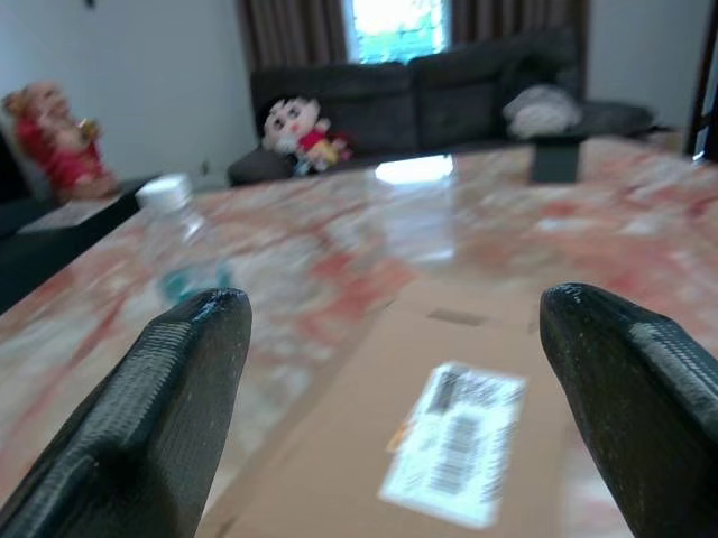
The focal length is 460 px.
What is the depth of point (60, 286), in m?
0.547
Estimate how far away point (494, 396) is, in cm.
26.7
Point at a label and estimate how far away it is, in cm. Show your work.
Location: (454, 443)
Opposite edges: (405, 431), (508, 455)
Span in pixels = sqrt((508 - 405)**2 + (455 - 431)**2) = 106 px
Physical span ~ 5.5 cm
Distance from the camera = focal length * physical span / span in pixels = 460 * 5.5 / 106 = 23.9 cm
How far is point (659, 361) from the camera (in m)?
0.065
